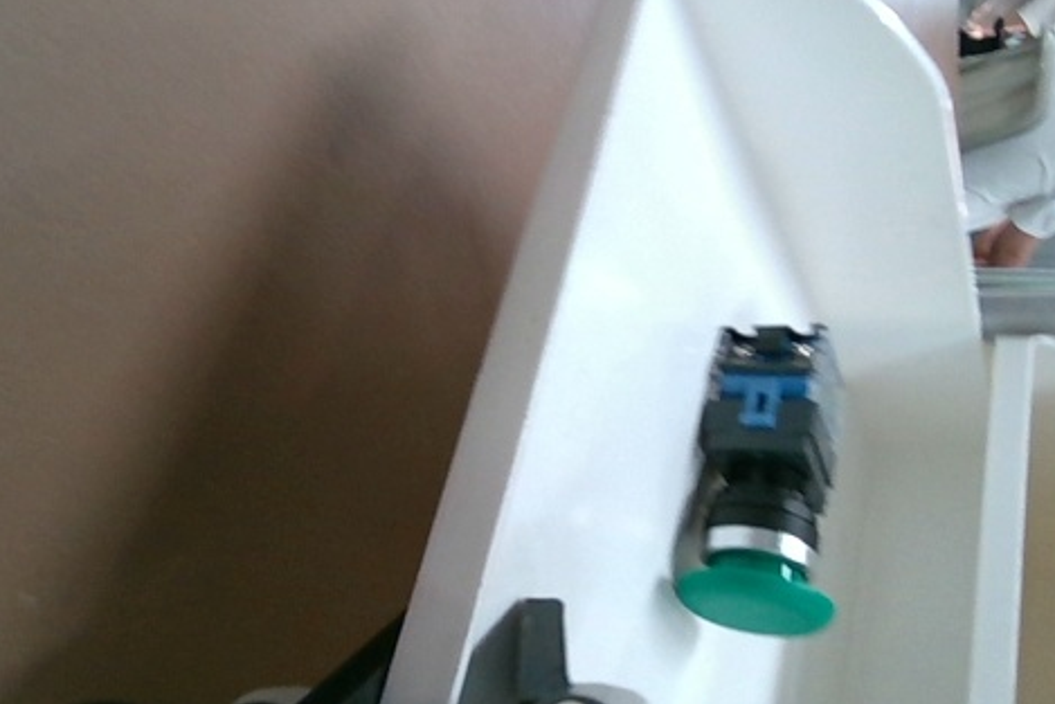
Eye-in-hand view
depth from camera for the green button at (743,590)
22.4 centimeters.
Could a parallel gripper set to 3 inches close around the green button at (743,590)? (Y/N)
Y.
